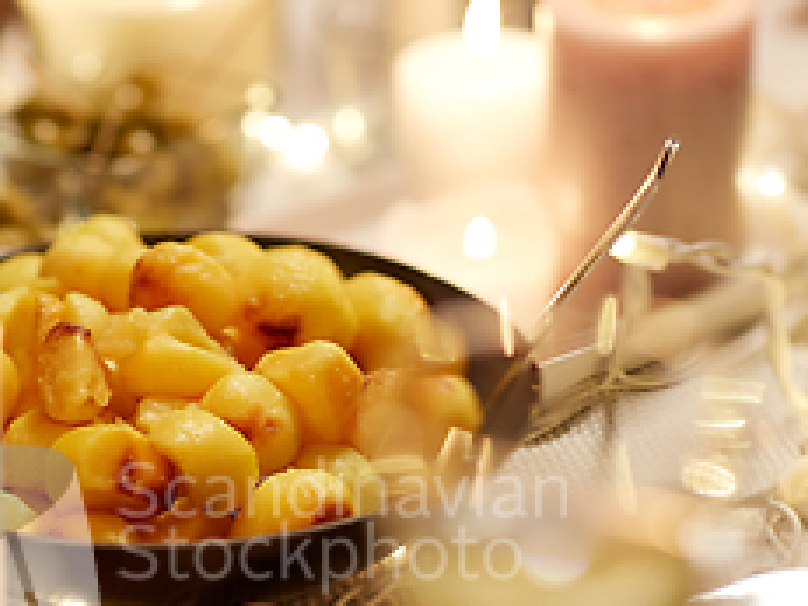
The image puts the bowl of food located at x=183, y=415 at a depth of 762 millimetres.
The serving spoon sits 820 millimetres from the camera.
Point x=372, y=355 and point x=536, y=583 differ in depth, and the closer of them is point x=536, y=583.
Of point x=106, y=338 and point x=522, y=61, the one with the larger depth is point x=522, y=61.
The segment joining point x=536, y=583 and the serving spoon located at x=582, y=274 has a length of 266 millimetres.
